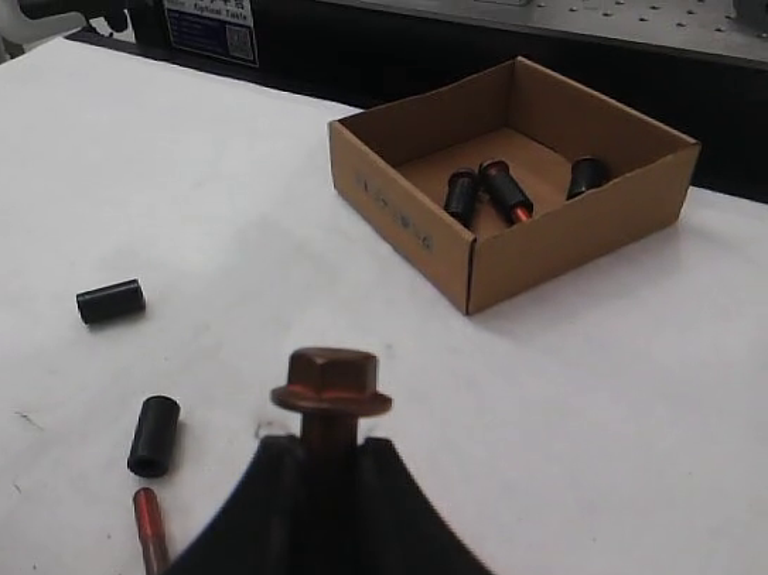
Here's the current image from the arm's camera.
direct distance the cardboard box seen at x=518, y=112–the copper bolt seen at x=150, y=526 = 357mm.
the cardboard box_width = 166mm.
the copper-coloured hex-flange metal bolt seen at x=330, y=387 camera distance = 109mm.
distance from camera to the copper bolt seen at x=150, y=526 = 278mm.
